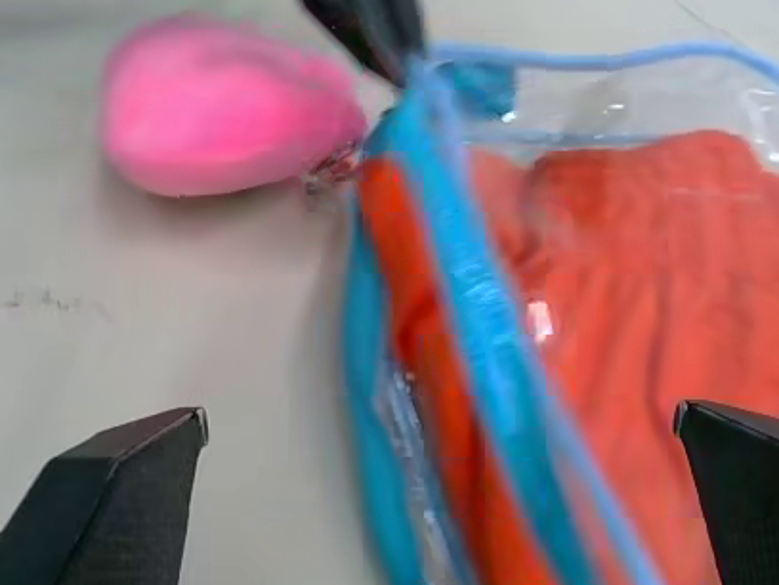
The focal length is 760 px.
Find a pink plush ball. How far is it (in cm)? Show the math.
Position in the image: (214, 108)
Opposite edges: (104, 106), (357, 106)
Apparent size = 357 - 104 = 253 px
Actual size ~ 8.6 cm
Depth = focal length * actual size / apparent size = 760 * 8.6 / 253 = 25.8 cm
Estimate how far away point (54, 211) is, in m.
0.29
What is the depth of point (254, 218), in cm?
28.9
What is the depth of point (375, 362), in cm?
22.0
